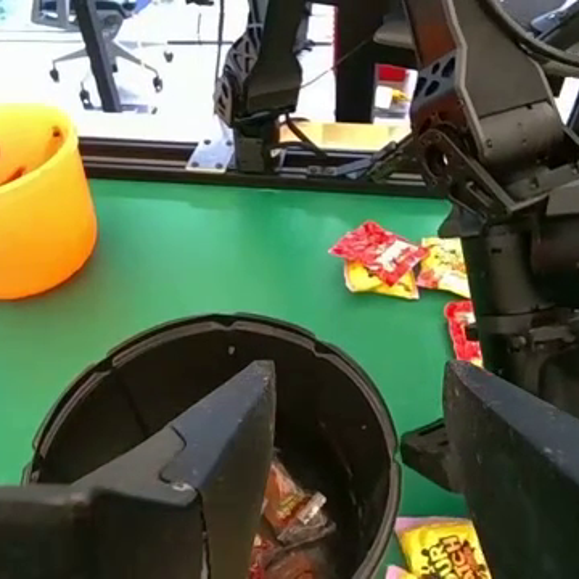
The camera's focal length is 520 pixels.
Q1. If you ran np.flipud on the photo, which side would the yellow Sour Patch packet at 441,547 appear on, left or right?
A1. Right.

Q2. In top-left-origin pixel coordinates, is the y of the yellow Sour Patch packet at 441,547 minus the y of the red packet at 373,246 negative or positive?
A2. Positive.

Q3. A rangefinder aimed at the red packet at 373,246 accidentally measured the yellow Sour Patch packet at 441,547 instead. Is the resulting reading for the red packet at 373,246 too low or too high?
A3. Too low.

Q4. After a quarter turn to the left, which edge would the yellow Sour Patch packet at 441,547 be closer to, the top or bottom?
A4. Top.

